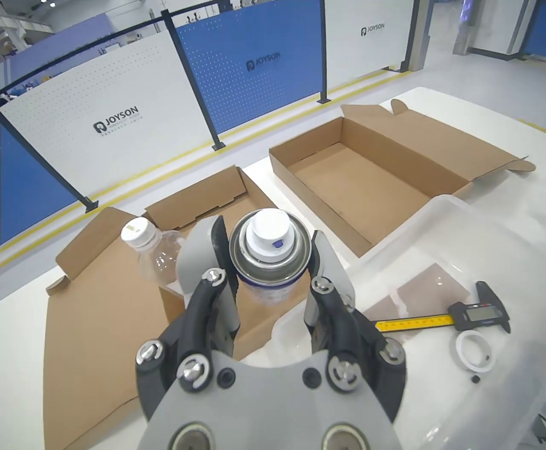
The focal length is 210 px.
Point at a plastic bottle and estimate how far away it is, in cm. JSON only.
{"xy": [158, 249], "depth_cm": 22.2}
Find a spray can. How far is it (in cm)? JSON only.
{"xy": [270, 243], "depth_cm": 9.6}
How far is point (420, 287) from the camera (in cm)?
29.2
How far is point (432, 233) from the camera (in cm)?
31.5
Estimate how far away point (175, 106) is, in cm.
185.1
